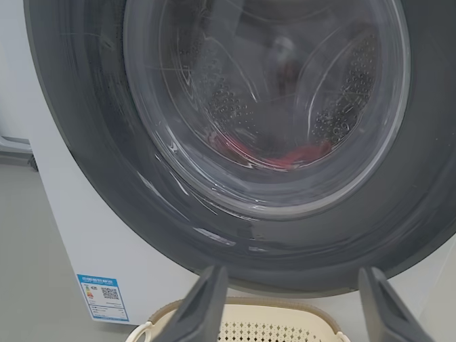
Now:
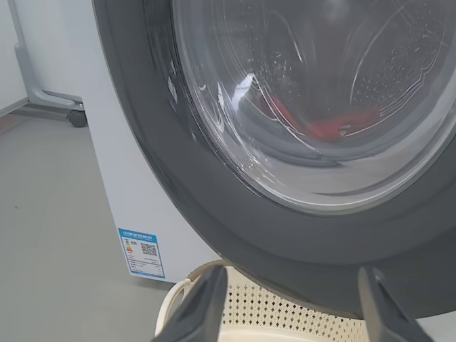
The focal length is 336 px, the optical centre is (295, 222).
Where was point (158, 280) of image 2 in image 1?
[121, 324]
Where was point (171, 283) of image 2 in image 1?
[134, 326]
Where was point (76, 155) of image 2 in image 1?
[37, 200]
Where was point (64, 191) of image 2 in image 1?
[24, 238]
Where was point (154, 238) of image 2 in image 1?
[114, 282]
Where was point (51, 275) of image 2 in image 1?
[8, 326]
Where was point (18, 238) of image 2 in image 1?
out of view
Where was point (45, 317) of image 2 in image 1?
out of view
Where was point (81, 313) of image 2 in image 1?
out of view
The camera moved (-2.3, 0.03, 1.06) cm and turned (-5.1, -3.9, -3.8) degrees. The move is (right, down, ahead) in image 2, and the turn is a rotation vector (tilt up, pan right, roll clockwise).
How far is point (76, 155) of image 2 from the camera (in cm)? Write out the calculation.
Match in image 1: (37, 200)
Lens distortion: small
Without the rotation = (37, 200) rotated by (5.1, 3.9, 3.8) degrees = (72, 156)
Shift in x = 72 - 76 = -4 px, too small to triangulate
Depth by eye ~ 92.3 cm
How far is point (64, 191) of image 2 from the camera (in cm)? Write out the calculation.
Match in image 1: (24, 238)
Lens distortion: too large to triangulate
Depth by eye ~ 80.2 cm
